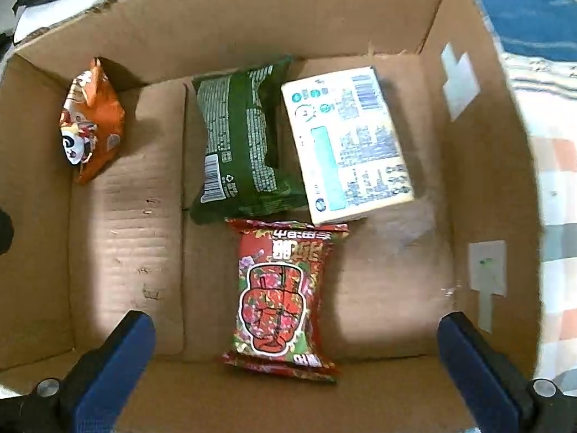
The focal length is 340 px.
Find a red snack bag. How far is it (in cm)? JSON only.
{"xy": [281, 289], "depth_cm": 20.8}
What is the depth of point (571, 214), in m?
0.222
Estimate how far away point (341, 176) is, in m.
0.194
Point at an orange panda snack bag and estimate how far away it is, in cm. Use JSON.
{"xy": [93, 123], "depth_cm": 23.1}
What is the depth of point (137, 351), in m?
0.090
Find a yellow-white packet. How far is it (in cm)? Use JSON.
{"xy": [347, 140], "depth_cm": 19.6}
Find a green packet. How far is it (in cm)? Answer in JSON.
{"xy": [242, 140], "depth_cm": 20.9}
